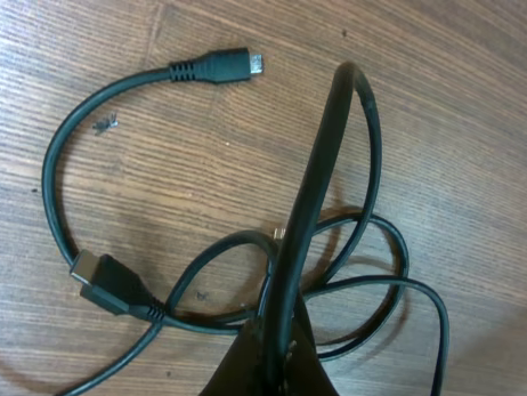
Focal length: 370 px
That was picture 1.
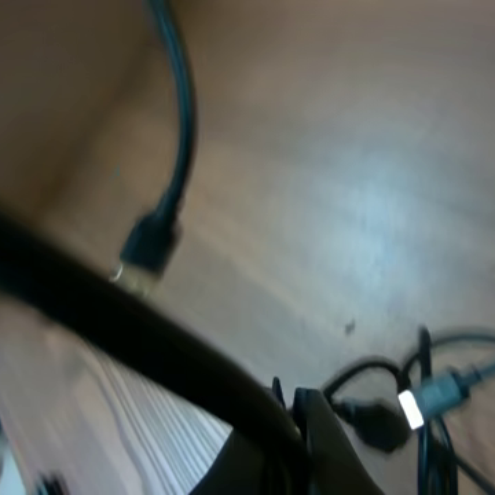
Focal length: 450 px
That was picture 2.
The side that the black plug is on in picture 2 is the right.
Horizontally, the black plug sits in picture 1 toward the left.
